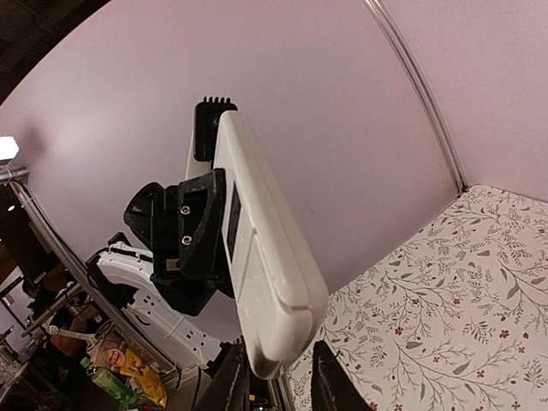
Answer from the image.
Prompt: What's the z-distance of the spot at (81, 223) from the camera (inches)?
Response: 24.7 inches

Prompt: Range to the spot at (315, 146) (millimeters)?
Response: 689 millimeters

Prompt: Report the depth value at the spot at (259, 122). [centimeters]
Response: 65.5 centimeters

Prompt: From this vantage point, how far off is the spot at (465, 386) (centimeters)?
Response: 31.8 centimeters

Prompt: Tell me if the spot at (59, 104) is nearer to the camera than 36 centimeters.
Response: no

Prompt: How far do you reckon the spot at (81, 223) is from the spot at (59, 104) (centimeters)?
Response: 30.7 centimeters

